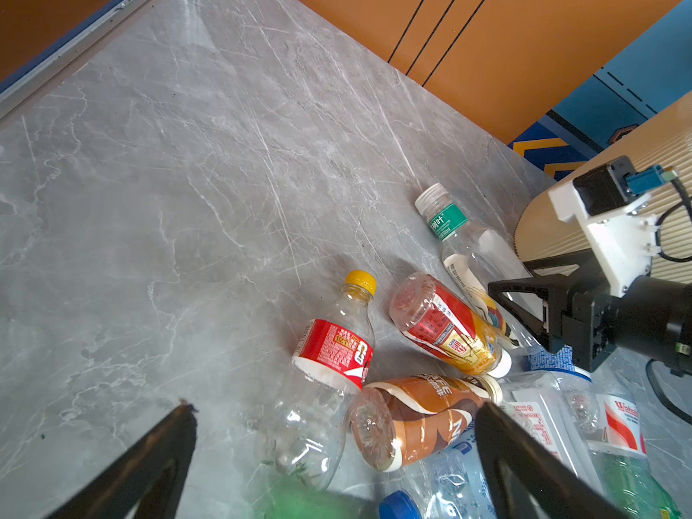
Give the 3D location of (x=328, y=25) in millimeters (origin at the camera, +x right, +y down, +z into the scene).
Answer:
(-30, -349, 458)

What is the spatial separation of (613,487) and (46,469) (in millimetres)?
491

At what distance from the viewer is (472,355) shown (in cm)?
28.5

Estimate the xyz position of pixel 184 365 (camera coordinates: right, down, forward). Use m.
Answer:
(-0.128, 0.078, 0.227)

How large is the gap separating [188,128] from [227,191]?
7.7 centimetres

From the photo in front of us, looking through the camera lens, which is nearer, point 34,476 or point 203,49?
point 34,476

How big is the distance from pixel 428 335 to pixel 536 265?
15.5 centimetres

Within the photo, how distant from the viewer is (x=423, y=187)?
1.366ft

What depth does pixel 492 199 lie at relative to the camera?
476 mm

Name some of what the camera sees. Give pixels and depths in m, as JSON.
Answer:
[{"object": "red-labelled bottle", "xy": [332, 350], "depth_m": 0.219}]

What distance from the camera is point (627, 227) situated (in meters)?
0.226

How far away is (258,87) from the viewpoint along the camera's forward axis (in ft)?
1.164

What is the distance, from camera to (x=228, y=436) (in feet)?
0.734

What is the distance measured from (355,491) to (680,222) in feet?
1.293

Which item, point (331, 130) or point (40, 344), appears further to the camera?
point (331, 130)

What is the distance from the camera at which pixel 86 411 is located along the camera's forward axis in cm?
19.4

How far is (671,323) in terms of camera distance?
0.207 meters
